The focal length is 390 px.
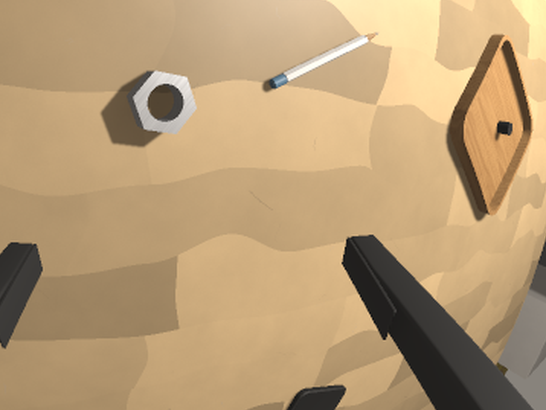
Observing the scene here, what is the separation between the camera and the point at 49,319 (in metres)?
0.215

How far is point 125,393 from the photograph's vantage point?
0.265 m

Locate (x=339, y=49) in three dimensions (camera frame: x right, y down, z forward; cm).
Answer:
(5.0, -10.9, 26.5)

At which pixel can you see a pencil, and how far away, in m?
(319, 61), 0.258 m

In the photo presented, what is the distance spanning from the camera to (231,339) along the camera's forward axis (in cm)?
30.1

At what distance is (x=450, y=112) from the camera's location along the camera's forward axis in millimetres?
374

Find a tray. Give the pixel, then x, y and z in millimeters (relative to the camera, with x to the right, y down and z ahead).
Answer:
(484, 121), at (252, -91, 415)

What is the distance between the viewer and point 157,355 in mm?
268

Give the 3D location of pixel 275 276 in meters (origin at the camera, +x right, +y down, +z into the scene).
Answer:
(0.003, 0.055, 0.303)

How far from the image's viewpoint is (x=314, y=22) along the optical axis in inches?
10.04

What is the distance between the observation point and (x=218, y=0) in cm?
21.4

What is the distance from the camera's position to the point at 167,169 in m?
0.229

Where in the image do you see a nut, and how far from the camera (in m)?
(179, 105), 0.211 m
